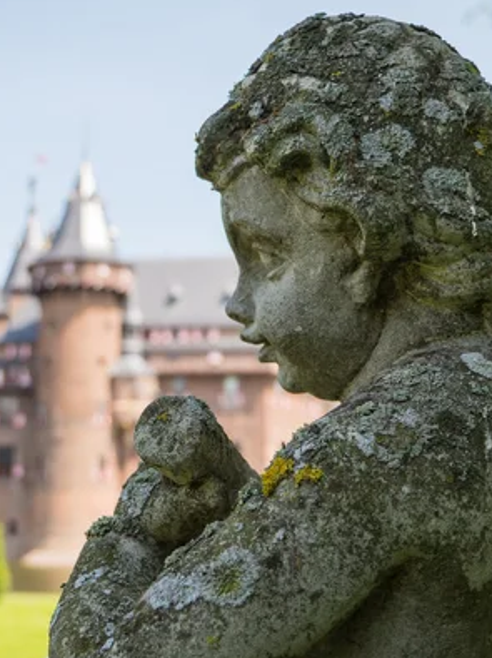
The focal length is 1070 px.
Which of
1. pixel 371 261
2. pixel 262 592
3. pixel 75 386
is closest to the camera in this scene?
pixel 262 592

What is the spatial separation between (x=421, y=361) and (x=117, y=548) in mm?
708

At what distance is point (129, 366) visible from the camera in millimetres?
51720

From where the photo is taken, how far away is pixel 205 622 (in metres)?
1.80

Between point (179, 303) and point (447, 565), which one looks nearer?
point (447, 565)

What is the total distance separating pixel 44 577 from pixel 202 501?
4297 cm

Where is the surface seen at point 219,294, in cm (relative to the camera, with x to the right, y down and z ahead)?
(-142, -181, 5714)

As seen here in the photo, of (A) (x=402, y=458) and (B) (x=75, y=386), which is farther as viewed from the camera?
(B) (x=75, y=386)

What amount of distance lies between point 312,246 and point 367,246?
0.15 metres

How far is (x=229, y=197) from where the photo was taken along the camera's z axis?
2.30 meters

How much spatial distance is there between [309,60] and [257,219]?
1.09 ft

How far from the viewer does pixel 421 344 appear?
7.10 ft

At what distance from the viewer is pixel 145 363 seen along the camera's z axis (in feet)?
178

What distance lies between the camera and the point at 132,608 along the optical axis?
1924 millimetres

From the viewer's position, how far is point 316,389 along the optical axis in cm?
235

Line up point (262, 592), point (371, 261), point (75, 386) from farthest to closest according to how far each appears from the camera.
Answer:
point (75, 386)
point (371, 261)
point (262, 592)

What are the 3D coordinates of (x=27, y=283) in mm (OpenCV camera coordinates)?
(-12493, -2625, 61187)

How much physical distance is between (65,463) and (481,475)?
1969 inches

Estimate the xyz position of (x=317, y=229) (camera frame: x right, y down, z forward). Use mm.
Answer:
(143, -198, 2173)

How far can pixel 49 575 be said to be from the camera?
4460 centimetres

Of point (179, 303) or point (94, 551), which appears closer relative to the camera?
point (94, 551)

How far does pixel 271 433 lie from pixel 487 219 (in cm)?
5234

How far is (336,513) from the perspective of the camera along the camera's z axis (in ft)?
5.95
